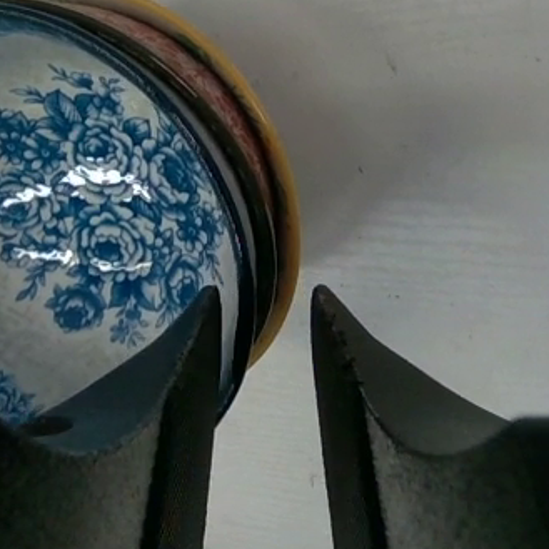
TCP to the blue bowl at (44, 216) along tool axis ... 4.2 centimeters
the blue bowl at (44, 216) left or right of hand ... left
